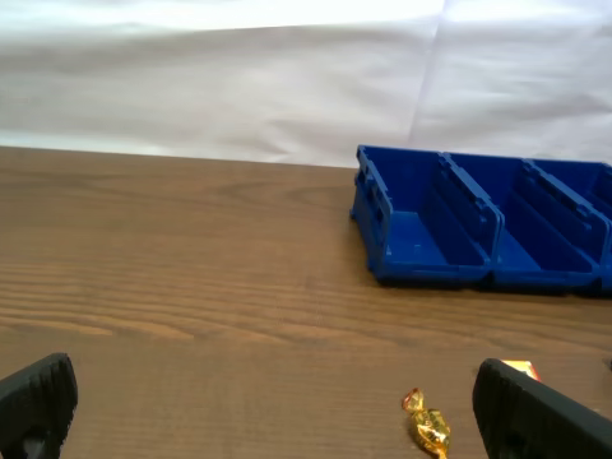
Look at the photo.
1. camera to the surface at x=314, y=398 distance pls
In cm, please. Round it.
Its depth is about 28 centimeters.
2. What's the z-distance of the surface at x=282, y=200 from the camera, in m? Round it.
About 0.52 meters from the camera.
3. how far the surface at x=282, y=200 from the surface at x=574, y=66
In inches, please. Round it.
Roughly 16 inches in a straight line.
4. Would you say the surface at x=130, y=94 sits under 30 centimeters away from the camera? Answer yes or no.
No
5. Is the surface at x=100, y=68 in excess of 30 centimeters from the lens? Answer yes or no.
Yes
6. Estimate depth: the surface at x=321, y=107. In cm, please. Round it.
Maybe 56 centimeters.
